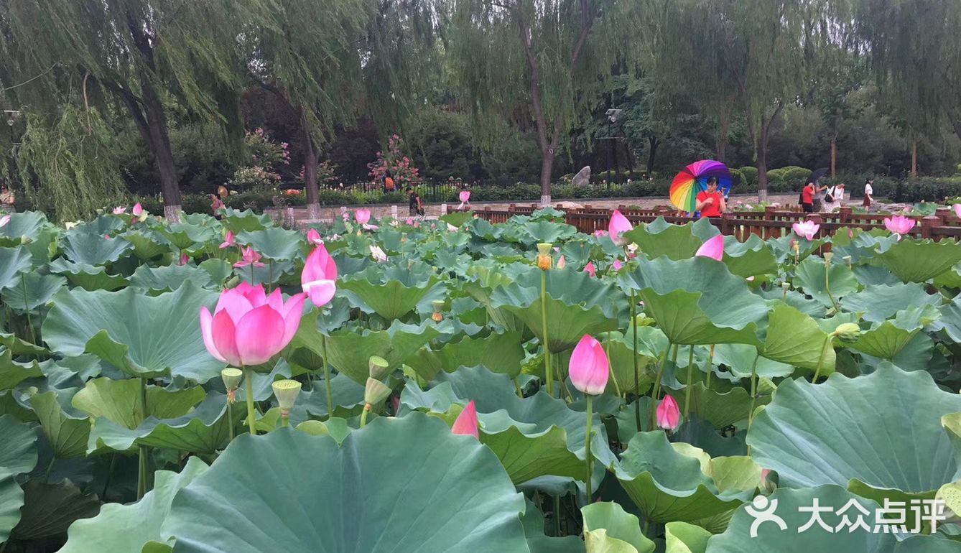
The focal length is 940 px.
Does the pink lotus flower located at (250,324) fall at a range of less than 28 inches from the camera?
No
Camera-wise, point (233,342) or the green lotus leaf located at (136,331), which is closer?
point (233,342)
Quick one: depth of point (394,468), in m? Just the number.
1.534
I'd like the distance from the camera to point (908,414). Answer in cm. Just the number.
178.7
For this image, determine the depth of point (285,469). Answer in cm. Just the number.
151.8
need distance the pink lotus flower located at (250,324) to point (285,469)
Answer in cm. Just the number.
35.0
